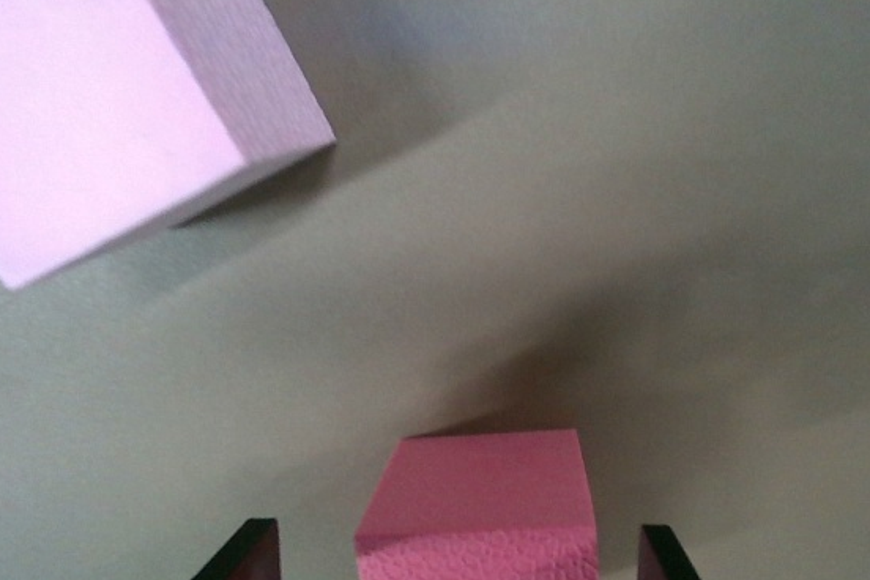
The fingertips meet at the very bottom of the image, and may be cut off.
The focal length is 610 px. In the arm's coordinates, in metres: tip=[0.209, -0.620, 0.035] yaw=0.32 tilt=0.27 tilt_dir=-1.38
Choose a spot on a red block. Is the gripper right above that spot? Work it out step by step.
Red block: pixel (479, 560)
Spot straight below the gripper: (459, 554)
Offset right in the picture ≈ 0.007 m
Offset up in the picture ≈ 0.019 m
Picture right, in the arm's axes = (cos(yaw), sin(yaw)) = (cos(0.32), sin(0.32)) = (0.949, 0.315)
Picture up, in the arm's axes = (-sin(yaw), cos(yaw)) = (-0.315, 0.949)
Move = offset right × picture right + offset up × picture up = 0.007 × (0.949, 0.315) + 0.019 × (-0.315, 0.949) = (0.001, 0.020) m
New position = tip + move = (0.209, -0.620) + (0.001, 0.020) = (0.210, -0.600) m
Distance to move = √(0.001² + 0.020²) = 0.02002 m
Lined up (within 0.02 m)? 0.02002 ≥ 0.02, so no
